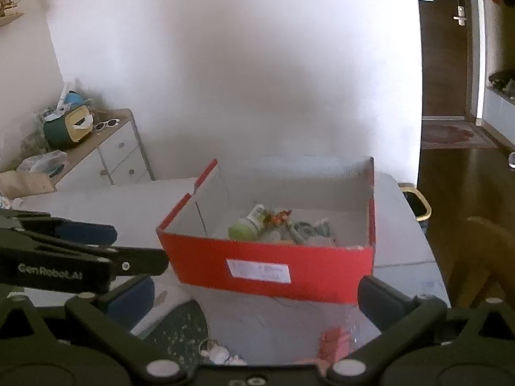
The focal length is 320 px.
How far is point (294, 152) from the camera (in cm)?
131.1
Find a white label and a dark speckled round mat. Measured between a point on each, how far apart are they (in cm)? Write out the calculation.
White label: pixel (259, 270), depth: about 36.9 cm
Dark speckled round mat: pixel (180, 332), depth: about 37.2 cm
Offset across the image: about 13.3 cm
Depth offset = 37.2 - 36.9 = 0.3 cm
Straight-line distance = sqrt(offset across the image^2 + depth offset^2) = sqrt(13.3^2 + 0.3^2) = 13.3 cm
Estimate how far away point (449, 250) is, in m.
1.306
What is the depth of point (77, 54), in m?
1.137
